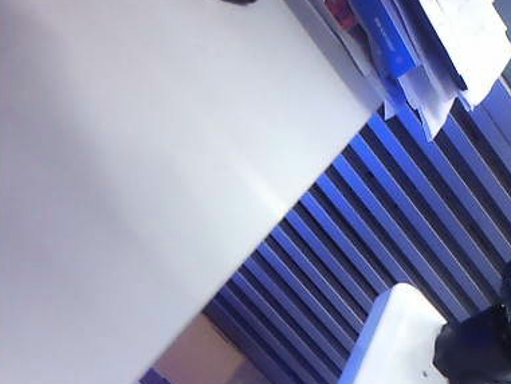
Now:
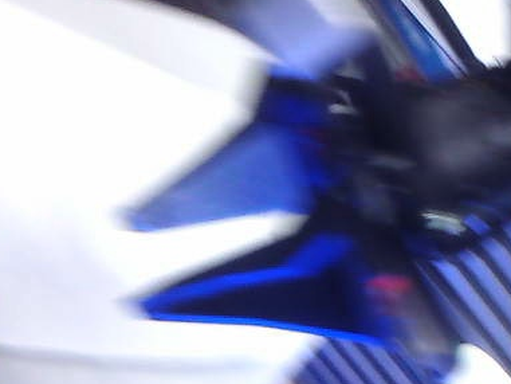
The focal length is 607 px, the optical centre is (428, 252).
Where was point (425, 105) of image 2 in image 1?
moved
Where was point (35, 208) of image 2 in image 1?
out of view
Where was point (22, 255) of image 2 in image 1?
out of view
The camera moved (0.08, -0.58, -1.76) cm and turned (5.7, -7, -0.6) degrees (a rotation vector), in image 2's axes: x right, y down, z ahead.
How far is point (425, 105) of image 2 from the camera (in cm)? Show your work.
Same point in image 1: it moved, so can't triangulate
Depth ≈ 22.3 cm
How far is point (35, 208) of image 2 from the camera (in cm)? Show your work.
Same point in image 1: out of view, so can't triangulate
Depth ≈ 30.1 cm
